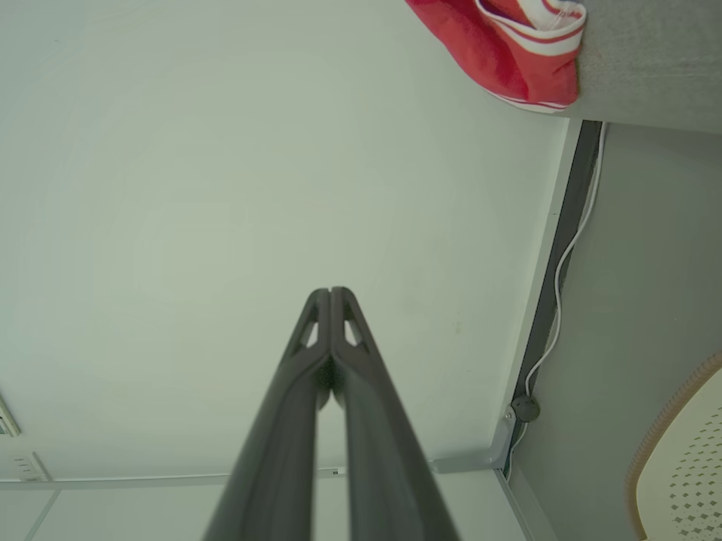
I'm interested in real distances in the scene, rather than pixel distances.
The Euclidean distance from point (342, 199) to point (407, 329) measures 32 cm.
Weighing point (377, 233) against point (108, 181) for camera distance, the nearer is point (108, 181).
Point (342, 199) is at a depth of 64 cm.
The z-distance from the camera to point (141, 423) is 80 cm.
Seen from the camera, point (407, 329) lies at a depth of 80 cm.
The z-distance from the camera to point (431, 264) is 74 cm.
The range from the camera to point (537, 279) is 78 cm.
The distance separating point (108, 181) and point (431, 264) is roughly 58 cm.
